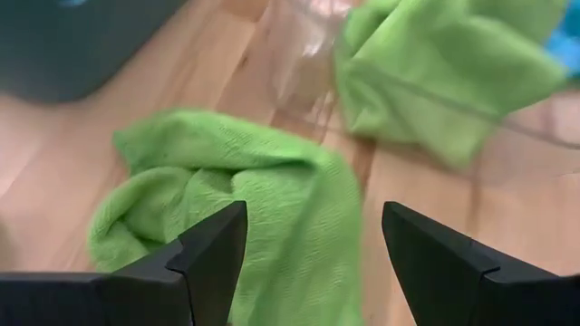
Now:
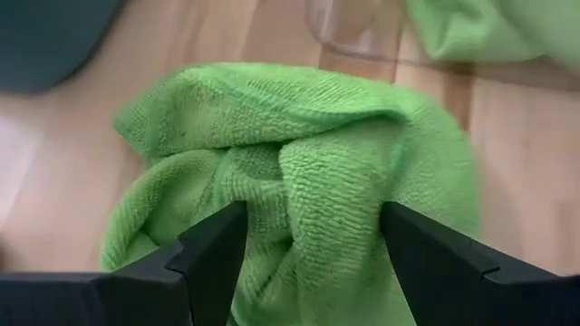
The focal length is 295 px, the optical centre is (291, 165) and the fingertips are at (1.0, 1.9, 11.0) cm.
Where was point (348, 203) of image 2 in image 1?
[275, 216]
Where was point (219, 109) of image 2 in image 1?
[196, 142]
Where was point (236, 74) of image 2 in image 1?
[211, 121]
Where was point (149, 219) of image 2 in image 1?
[127, 211]
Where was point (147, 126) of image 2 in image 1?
[140, 145]
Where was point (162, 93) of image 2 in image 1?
[158, 125]
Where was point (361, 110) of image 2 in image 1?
[289, 157]
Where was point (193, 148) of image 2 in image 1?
[171, 165]
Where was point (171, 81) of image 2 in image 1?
[166, 118]
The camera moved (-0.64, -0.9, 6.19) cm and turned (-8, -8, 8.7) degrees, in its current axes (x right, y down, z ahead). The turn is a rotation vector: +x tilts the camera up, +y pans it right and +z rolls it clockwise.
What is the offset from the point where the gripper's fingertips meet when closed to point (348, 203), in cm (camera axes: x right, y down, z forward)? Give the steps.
Same point in image 1: (275, 216)
Lens distortion: small
With the camera's turn undone = (275, 216) rotated by (8, 8, -8.7) degrees = (321, 173)
Parallax in y = 173 - 203 = -30 px
Pixels from centre = 173 - 165 = 8 px
Depth = (focal length · move down - pixels from centre · move ahead) / parallax = (295 · (-0.9) - 8 · 6.19) / (-30) = (-265.5 - 49.52) / (-30) = -315.02 / (-30) = 10.5 cm
Right of the camera = (x - centre x) · depth / focal length = (348 - 291) · 10.5 / 295 = 2.0 cm
Down from the camera = (y - centre y) · depth / focal length = (203 - 165) · 10.5 / 295 = 1.4 cm
From the fingertips = (right, down, depth) - fingertips = (2.0, 1.4, 10.5) - (1.0, 1.9, 11.0) = (1.0, -0.5, -0.5) cm
Would the fingertips close on that exact spot? yes
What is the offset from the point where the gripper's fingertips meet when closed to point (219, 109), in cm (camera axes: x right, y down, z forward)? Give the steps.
Same point in image 1: (196, 142)
Lens distortion: small, but the point shifts too little to triangulate reliably
Depth by eye ≈ 12.0 cm
Right of the camera = (x - centre x) · depth / focal length = (219 - 291) · 12.0 / 295 = -2.9 cm
Down from the camera = (y - centre y) · depth / focal length = (109 - 165) · 12.0 / 295 = -2.3 cm
From the fingertips = (right, down, depth) - fingertips = (-2.9, -2.3, 12.0) - (1.0, 1.9, 11.0) = (-3.9, -4.2, 1.0) cm
Would the fingertips close on that exact spot? no
